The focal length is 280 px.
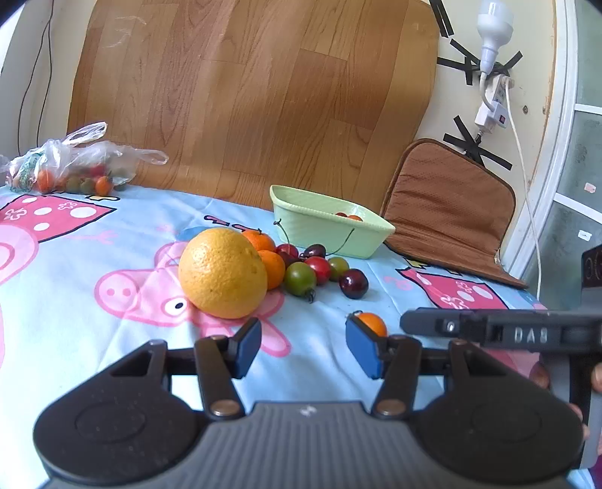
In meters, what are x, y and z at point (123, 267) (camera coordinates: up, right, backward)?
(-0.007, -0.163, -0.210)

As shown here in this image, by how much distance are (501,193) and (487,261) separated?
0.18 metres

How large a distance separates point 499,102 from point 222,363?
696 mm

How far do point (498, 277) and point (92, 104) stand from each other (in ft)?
3.05

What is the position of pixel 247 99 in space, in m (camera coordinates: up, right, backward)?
(0.292, -0.112, -0.448)

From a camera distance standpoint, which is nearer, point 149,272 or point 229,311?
point 229,311

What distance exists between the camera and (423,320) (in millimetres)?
176

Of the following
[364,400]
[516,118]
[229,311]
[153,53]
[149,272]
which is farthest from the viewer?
[516,118]

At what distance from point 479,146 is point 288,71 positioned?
1.498ft

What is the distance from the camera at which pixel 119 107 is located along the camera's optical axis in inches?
16.50

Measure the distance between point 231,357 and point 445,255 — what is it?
53.1cm

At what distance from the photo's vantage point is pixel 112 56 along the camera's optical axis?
1.174 ft

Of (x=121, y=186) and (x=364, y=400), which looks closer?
(x=364, y=400)

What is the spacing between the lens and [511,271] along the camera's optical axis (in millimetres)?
635

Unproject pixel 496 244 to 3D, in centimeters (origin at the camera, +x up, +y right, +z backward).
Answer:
(3.8, 50.8, -63.1)

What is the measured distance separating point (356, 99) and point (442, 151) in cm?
21.6

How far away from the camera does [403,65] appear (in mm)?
428

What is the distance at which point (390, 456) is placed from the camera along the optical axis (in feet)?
0.14

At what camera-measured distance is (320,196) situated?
0.50 m

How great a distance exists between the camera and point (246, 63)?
1.363 ft

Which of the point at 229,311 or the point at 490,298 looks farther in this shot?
the point at 490,298

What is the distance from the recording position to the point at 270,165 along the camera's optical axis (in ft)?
1.71

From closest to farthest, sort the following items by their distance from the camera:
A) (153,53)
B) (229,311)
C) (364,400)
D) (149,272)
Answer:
1. (364,400)
2. (229,311)
3. (149,272)
4. (153,53)
